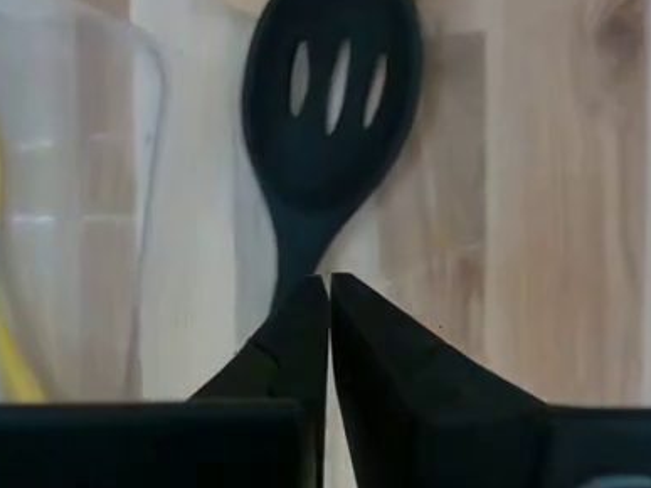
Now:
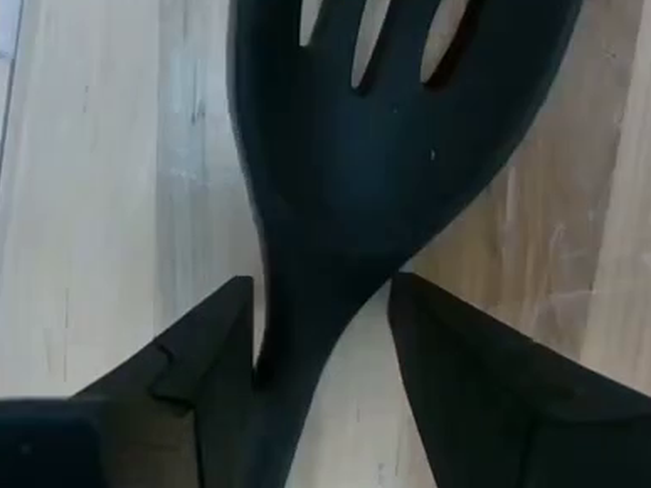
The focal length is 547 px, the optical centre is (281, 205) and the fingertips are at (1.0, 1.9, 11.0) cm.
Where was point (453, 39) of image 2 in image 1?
[379, 102]
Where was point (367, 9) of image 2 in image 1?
[331, 93]
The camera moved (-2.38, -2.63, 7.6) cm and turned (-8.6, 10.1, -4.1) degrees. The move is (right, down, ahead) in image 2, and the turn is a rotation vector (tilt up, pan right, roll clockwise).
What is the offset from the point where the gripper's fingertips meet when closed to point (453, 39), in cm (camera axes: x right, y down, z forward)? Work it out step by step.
Same point in image 1: (379, 102)
Lens distortion: small
With the camera's turn undone = (379, 102) rotated by (8.6, -10.1, 4.1) degrees = (294, 20)
Shift in x = 294 - 453 = -159 px
Pixels from centre = 294 - 281 = 13 px
Depth = (focal length * move right - pixels from centre * move ahead) / shift = (547 * (-2.38) - 13 * 7.6) / (-159) = (-1301.86 - 98.8) / (-159) = -1400.66 / (-159) = 8.8 cm
Right of the camera = (x - centre x) * depth / focal length = (453 - 281) * 8.8 / 547 = 2.8 cm
Down from the camera = (y - centre y) * depth / focal length = (39 - 205) * 8.8 / 547 = -2.7 cm
From the fingertips = (right, down, depth) - fingertips = (2.8, -2.7, 8.8) - (1.0, 1.9, 11.0) = (1.8, -4.6, -2.2) cm
Between the fingers? no
